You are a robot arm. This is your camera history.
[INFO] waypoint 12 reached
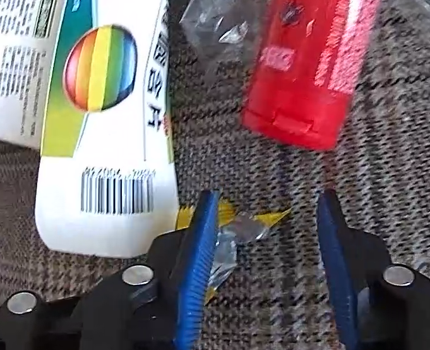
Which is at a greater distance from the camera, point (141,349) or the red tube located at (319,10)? The red tube located at (319,10)
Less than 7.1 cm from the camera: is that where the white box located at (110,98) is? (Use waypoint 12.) Nope
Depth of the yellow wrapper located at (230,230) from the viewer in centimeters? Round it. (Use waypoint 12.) 14 cm
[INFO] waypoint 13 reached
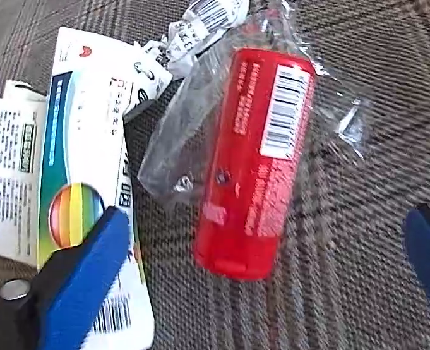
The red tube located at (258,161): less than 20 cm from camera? Yep
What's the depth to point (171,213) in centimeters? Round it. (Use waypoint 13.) 21 cm
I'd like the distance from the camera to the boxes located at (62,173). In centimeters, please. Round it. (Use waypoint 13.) 17 cm
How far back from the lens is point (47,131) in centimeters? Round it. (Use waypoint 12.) 13 cm
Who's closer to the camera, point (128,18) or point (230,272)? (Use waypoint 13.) Point (230,272)
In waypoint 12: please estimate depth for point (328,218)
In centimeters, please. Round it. 10 cm
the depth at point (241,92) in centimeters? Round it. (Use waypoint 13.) 15 cm
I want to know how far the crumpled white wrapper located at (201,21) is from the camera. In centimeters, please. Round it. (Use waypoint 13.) 22 cm
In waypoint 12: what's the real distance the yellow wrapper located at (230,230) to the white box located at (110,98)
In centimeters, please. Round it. 6 cm
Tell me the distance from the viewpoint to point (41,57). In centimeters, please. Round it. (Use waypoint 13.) 32 cm
